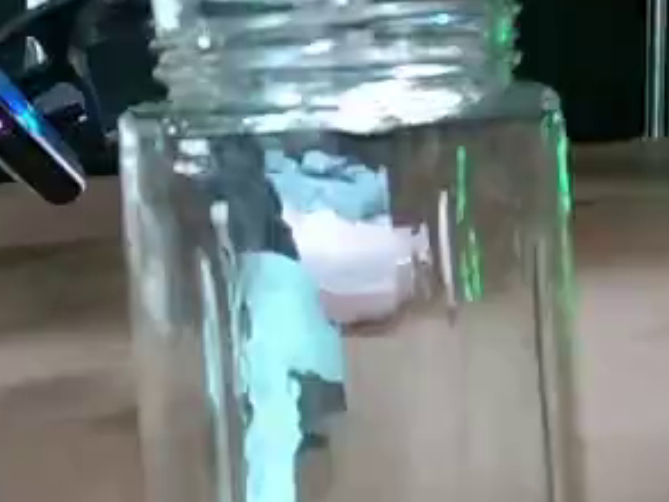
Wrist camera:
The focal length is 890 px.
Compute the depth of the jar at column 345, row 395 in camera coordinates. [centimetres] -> 12 cm
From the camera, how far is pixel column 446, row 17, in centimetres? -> 11 cm
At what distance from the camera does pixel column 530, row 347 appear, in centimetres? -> 13 cm
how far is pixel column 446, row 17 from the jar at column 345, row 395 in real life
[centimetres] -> 5 cm
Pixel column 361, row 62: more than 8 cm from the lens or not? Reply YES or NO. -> YES
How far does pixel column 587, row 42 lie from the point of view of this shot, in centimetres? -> 135 cm
